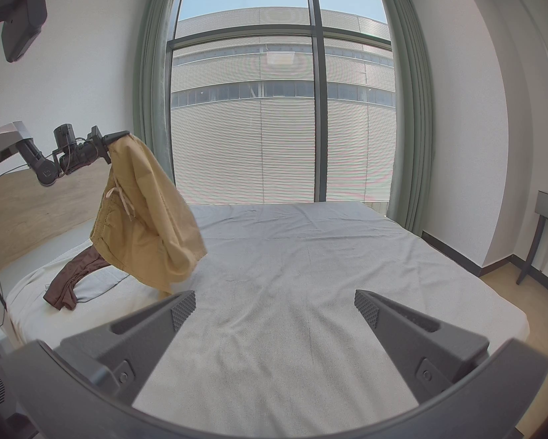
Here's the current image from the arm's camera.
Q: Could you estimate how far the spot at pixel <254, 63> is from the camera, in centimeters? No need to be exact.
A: 120 centimeters
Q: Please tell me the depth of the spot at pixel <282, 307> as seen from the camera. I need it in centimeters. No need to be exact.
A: 44 centimeters
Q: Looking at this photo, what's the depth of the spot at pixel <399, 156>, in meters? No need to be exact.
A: 1.26 meters
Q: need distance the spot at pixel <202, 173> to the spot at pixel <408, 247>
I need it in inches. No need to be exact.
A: 65 inches
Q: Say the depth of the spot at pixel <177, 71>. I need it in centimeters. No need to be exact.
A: 120 centimeters
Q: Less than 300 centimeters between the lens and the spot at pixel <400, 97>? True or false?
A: True
